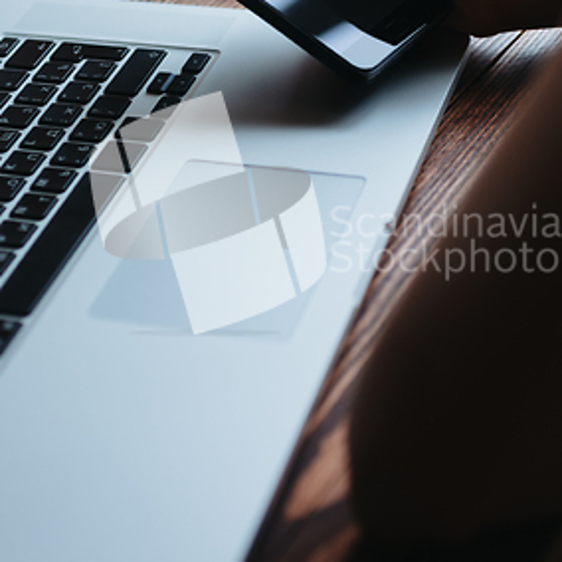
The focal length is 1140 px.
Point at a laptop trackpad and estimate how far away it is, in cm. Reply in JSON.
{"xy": [232, 252], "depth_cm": 39.0}
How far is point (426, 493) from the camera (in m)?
0.316
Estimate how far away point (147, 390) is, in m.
0.356
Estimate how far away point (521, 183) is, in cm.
27.9
